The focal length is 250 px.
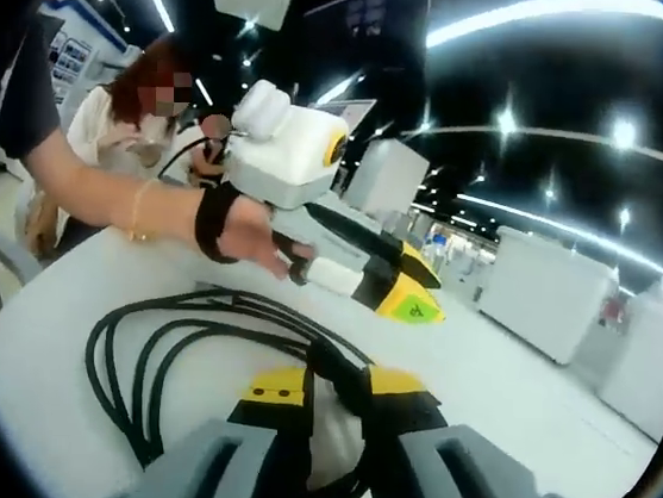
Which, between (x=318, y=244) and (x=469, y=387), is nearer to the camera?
(x=318, y=244)

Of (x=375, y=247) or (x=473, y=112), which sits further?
(x=473, y=112)

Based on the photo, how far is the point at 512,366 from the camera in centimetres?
31.2

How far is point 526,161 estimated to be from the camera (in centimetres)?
290.2

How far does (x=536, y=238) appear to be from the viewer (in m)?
0.53

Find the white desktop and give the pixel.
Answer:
(49, 340)

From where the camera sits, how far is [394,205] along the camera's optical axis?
469.7 centimetres

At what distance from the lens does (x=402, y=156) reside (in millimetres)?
4497

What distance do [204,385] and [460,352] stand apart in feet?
1.05

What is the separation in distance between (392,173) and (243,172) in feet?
15.65

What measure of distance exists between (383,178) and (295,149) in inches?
185.01

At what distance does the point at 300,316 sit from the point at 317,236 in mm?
96

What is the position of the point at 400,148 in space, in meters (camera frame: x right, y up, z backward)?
(1.314, 1.941, -4.458)

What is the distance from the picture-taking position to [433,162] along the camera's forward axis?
4633 millimetres

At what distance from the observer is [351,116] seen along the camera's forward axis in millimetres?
659

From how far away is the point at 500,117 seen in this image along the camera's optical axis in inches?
96.08

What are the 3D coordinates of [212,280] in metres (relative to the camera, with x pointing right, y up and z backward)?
(-0.114, -0.030, -0.222)

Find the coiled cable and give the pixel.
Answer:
(180,328)

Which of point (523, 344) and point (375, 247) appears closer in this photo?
point (375, 247)
